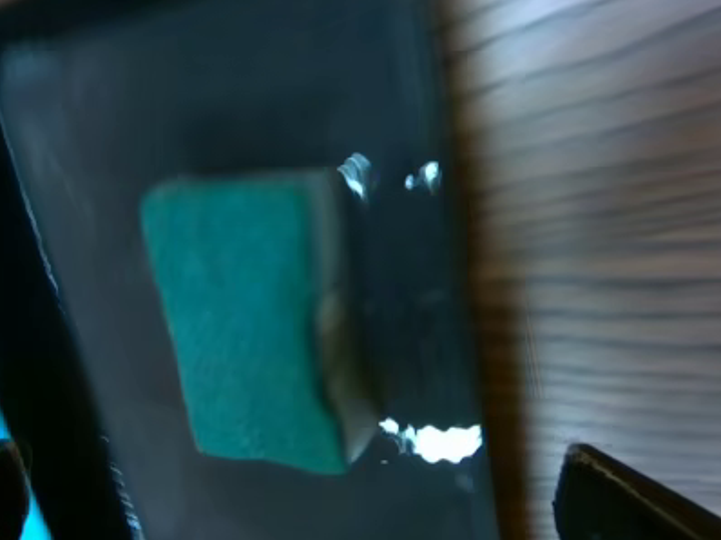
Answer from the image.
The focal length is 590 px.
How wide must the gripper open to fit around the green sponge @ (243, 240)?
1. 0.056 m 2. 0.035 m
1.
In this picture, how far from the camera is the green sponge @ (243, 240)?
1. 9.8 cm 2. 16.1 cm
2.
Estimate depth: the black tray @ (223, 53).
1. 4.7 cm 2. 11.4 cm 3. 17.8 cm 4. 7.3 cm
3.
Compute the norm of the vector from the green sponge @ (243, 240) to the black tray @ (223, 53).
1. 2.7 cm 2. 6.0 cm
2.
